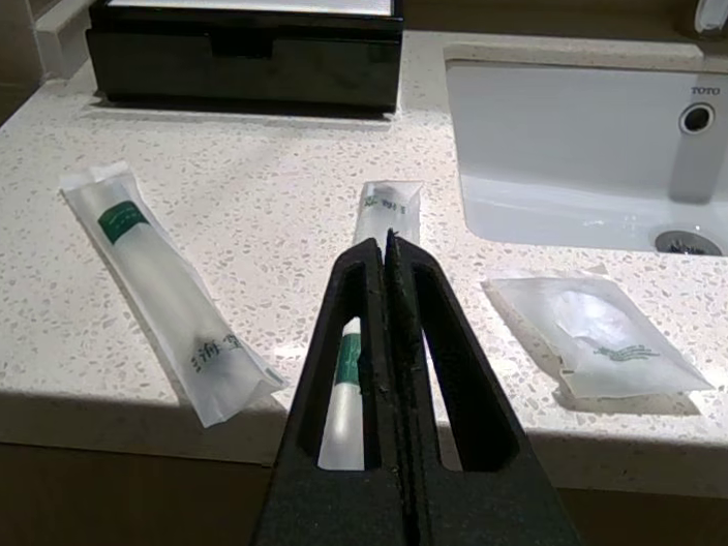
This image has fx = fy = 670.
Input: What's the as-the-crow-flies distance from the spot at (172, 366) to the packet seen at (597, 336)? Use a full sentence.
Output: The vector from the spot at (172, 366) to the packet seen at (597, 336) has a length of 0.180 meters.
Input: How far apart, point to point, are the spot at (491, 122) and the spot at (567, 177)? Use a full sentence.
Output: Going straight from the spot at (491, 122) to the spot at (567, 177) covers 0.089 meters.
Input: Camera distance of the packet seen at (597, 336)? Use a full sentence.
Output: As far as I can tell, the packet seen at (597, 336) is 0.280 meters from the camera.
